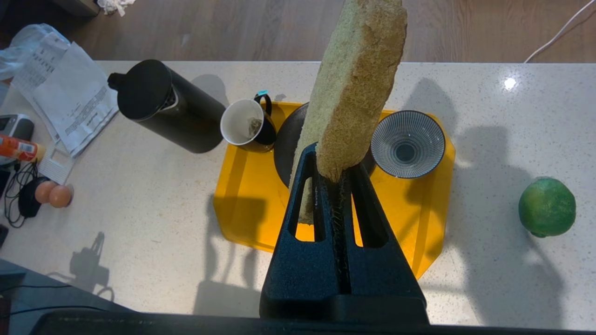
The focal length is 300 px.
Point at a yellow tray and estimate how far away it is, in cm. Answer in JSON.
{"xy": [251, 197], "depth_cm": 62.2}
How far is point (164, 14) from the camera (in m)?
2.03
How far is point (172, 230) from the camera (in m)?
0.67
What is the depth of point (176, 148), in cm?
71.9
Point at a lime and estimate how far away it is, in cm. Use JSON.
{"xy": [547, 200], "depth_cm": 40.8}
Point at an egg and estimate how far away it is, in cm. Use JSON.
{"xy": [46, 186], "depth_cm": 78.4}
